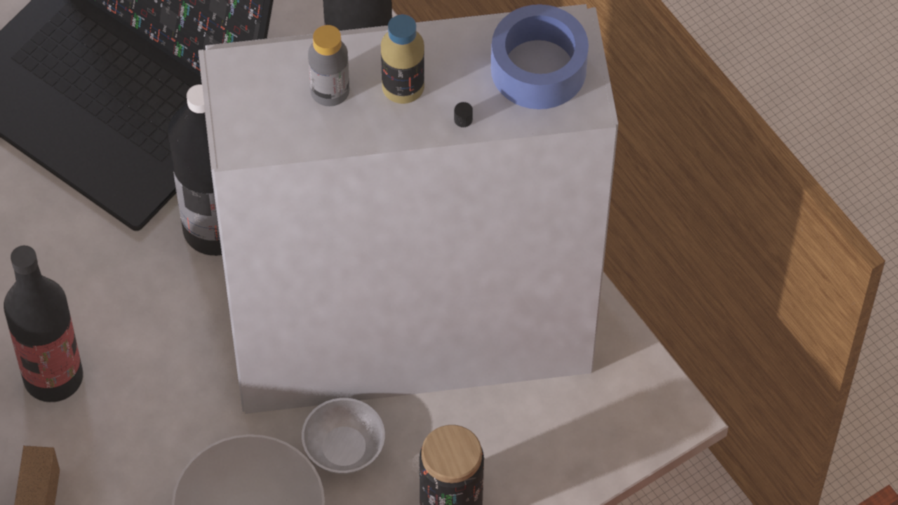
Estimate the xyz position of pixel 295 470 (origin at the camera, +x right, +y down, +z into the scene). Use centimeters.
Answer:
(-18.8, 26.7, 352.0)

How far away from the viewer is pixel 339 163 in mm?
3112

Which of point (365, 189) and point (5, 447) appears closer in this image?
point (365, 189)

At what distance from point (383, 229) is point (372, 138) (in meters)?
0.164

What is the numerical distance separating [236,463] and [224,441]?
0.037 metres

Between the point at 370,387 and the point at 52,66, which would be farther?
the point at 52,66

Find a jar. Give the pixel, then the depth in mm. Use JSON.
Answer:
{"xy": [451, 468], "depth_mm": 3391}

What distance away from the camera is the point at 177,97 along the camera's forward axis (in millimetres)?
3811

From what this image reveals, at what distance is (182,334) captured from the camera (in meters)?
3.650

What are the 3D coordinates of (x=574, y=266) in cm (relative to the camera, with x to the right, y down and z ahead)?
(14.7, 1.7, 338.0)

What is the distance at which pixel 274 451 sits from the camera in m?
3.523

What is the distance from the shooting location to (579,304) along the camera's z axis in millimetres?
3461

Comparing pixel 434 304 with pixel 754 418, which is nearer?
pixel 434 304

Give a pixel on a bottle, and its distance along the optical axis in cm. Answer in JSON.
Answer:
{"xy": [328, 66], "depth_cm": 307.1}

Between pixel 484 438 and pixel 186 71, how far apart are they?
26.15 inches

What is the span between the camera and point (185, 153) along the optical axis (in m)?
3.505

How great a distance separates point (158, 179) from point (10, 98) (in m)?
0.238

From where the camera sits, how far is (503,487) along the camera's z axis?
11.631 ft

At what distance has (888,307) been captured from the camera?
172.10 inches
